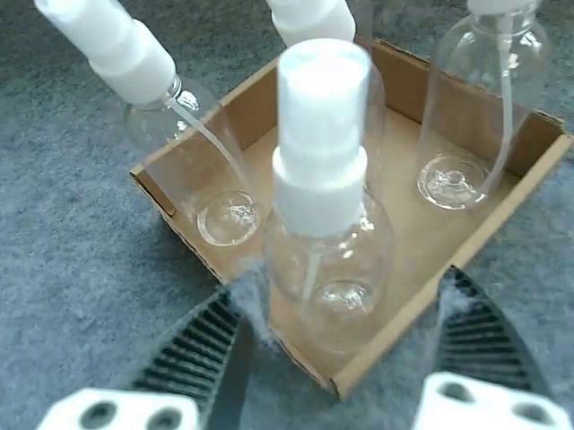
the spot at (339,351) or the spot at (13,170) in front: the spot at (339,351)
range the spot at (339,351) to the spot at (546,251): 10.9 centimetres
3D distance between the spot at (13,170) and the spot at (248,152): 17.8 centimetres
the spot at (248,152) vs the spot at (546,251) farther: the spot at (248,152)
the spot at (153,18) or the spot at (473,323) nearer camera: the spot at (473,323)
